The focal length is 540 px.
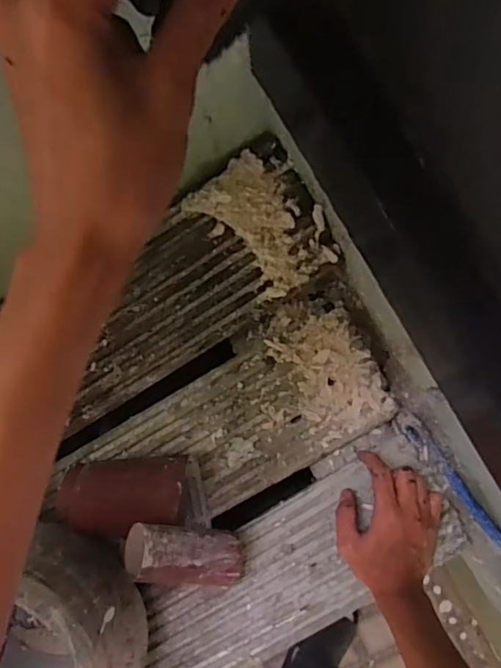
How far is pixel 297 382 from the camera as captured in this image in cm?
57.9

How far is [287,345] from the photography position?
1.917 ft

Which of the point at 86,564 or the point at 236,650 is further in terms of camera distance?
the point at 236,650

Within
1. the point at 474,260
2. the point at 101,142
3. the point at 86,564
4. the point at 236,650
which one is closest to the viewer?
the point at 101,142

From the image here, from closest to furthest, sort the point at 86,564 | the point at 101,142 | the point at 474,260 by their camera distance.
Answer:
the point at 101,142
the point at 474,260
the point at 86,564

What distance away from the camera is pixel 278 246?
0.573m

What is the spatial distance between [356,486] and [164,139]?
44.6 cm

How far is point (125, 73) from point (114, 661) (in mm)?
427

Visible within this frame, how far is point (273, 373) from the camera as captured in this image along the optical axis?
58.3 cm

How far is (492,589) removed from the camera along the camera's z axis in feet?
1.919

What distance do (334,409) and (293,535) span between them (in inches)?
5.73

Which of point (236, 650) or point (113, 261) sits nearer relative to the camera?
point (113, 261)

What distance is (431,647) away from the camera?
453 millimetres

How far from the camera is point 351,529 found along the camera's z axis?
53.1 cm

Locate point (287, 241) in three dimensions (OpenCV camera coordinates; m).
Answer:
(0.037, -0.085, 0.573)

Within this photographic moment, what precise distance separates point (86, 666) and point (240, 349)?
348 mm

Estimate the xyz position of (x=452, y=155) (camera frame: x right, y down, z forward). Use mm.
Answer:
(110, -92, 322)

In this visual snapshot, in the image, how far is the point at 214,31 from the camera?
0.239m

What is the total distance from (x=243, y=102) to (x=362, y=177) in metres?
0.194

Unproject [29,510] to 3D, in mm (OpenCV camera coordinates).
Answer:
(-103, 83, 240)

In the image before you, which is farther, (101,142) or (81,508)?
(81,508)

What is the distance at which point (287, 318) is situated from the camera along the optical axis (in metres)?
0.602

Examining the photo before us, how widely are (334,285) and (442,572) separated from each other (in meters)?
0.790
